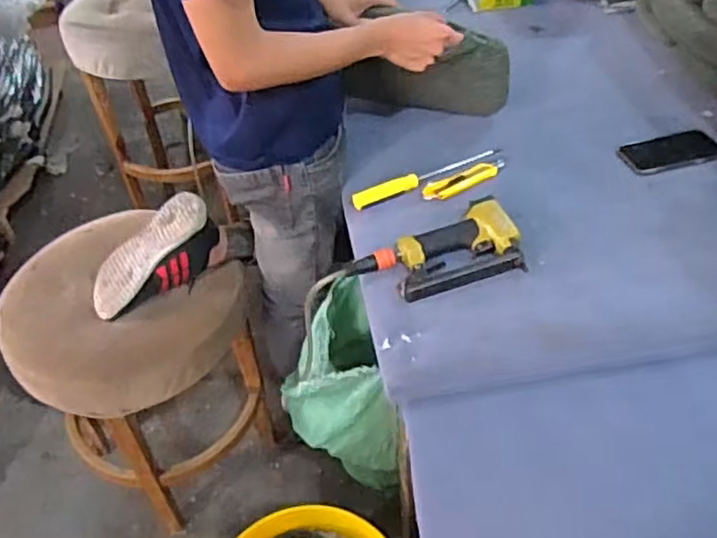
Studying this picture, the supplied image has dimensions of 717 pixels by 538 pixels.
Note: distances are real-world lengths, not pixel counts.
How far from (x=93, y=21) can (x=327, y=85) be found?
111.1 centimetres

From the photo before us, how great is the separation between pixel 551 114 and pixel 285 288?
60.6cm

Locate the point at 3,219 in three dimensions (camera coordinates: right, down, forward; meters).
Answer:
(-1.190, -0.165, 2.228)

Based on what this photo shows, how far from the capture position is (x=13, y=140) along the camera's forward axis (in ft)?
7.433

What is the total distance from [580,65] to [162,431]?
1364 mm

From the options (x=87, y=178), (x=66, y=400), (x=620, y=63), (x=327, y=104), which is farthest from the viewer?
(x=87, y=178)

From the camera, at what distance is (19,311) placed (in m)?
1.199

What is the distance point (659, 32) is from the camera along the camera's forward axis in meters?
1.366

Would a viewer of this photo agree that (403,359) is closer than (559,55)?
Yes

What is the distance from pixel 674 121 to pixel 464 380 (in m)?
0.684

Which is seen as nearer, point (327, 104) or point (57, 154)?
point (327, 104)

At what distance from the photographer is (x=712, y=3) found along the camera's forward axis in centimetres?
119.0

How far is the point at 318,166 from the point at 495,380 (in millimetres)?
440

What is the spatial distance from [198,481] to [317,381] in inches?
26.96

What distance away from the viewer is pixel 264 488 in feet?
5.459

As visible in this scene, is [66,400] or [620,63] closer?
[66,400]

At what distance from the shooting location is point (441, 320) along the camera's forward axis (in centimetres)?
91.4

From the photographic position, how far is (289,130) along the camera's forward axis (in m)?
1.010

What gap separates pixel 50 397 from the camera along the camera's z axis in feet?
3.781

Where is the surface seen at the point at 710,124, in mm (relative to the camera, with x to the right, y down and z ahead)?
(623, -256, 1176)

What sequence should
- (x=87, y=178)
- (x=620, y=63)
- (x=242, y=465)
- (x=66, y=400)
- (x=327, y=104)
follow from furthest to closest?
(x=87, y=178), (x=242, y=465), (x=620, y=63), (x=66, y=400), (x=327, y=104)

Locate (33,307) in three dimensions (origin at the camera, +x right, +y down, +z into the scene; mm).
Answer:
(-592, 70, 1209)

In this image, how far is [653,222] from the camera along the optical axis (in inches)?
39.02
